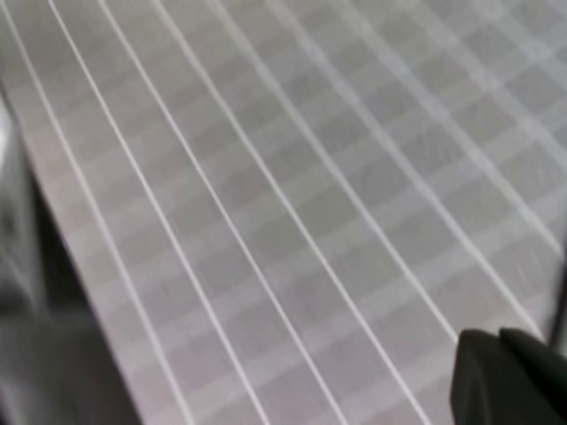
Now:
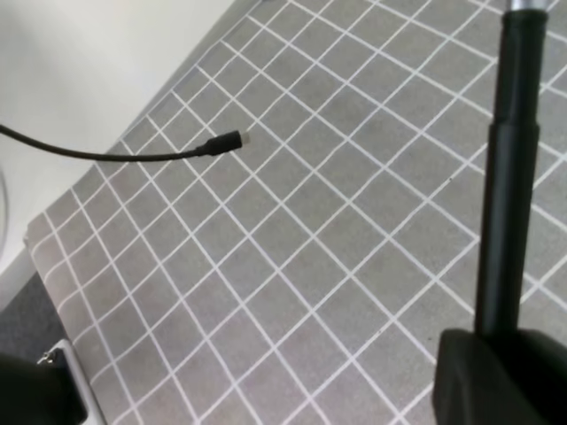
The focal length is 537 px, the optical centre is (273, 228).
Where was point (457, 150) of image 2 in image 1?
out of view
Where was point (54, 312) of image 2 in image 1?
out of view
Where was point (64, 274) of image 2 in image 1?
out of view
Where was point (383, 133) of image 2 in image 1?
out of view
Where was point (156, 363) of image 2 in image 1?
[45, 20]
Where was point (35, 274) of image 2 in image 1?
out of view
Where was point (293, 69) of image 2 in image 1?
out of view
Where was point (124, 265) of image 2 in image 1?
out of view
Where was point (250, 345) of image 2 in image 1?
[148, 14]
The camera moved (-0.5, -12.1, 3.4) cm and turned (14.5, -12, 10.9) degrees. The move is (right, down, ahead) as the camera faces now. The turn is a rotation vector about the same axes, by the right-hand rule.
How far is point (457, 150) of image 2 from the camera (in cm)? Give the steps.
Match in image 1: out of view, so can't triangulate
Estimated depth ≈ 38.1 cm
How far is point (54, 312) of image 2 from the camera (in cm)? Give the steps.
Match in image 1: out of view, so can't triangulate
Estimated depth ≈ 52.4 cm
